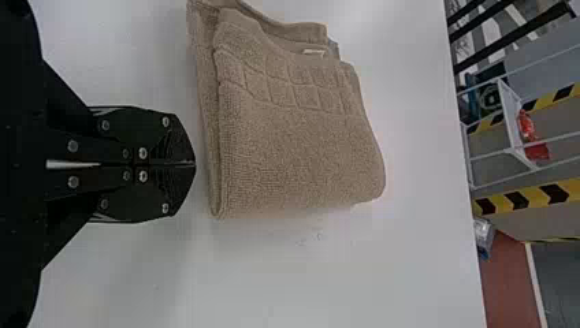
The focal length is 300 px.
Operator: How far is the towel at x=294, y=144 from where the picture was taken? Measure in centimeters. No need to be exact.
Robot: Approximately 28 centimeters.
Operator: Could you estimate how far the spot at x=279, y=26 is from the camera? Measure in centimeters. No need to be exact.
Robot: It's roughly 34 centimeters from the lens.
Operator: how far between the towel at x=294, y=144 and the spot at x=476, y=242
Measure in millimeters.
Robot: Roughly 1994 millimeters in a straight line.
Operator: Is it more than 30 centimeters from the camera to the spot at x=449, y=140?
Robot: yes
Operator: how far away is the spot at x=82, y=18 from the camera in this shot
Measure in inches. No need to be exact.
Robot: I'd estimate 9 inches.
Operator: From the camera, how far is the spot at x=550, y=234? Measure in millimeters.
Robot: Around 2147 millimeters.
